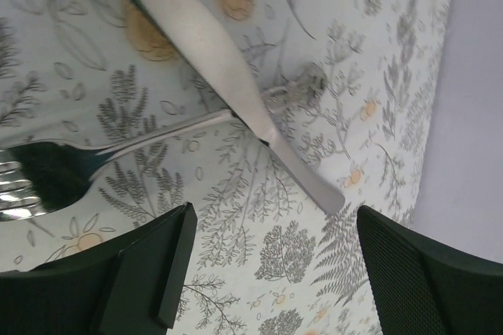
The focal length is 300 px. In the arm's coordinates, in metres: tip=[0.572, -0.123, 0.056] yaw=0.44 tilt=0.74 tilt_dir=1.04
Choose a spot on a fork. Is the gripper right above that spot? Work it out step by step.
Fork: pixel (38, 174)
Spot straight below the gripper: (232, 176)
Offset right in the picture ≈ -0.084 m
Offset up in the picture ≈ 0.036 m
Picture right, in the arm's axes = (cos(yaw), sin(yaw)) = (cos(0.44), sin(0.44)) = (0.905, 0.426)
Picture up, in the arm's axes = (-sin(yaw), cos(yaw)) = (-0.426, 0.905)
Move = offset right × picture right + offset up × picture up = -0.084 × (0.905, 0.426) + 0.036 × (-0.426, 0.905) = (-0.091, -0.003) m
New position = tip + move = (0.572, -0.123) + (-0.091, -0.003) = (0.481, -0.126) m
Length of the move = √((-0.091)² + (-0.003)²) = 0.091 m
Lined up (within 0.02 m)? 0.091 ≥ 0.02, so no
